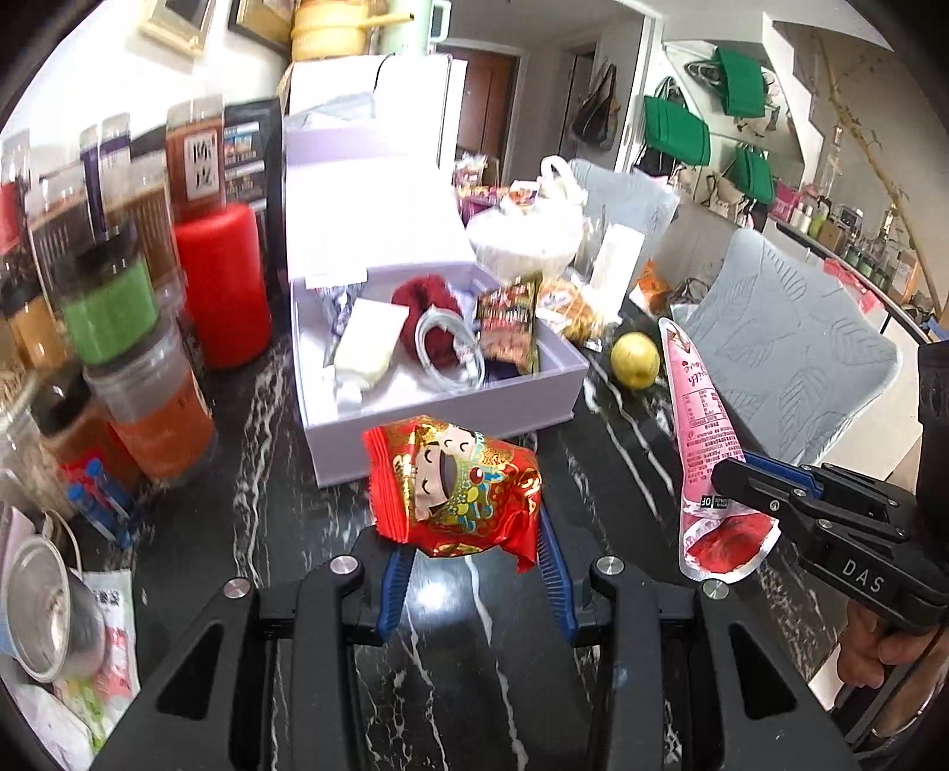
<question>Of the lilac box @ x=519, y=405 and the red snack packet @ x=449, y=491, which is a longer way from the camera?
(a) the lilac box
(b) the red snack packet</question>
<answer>a</answer>
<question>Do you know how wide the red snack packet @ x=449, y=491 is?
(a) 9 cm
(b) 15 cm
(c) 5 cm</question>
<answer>c</answer>
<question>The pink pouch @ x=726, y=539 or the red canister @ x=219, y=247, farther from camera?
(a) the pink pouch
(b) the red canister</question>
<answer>b</answer>
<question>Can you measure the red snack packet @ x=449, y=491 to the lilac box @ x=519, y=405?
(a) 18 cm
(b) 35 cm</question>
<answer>a</answer>
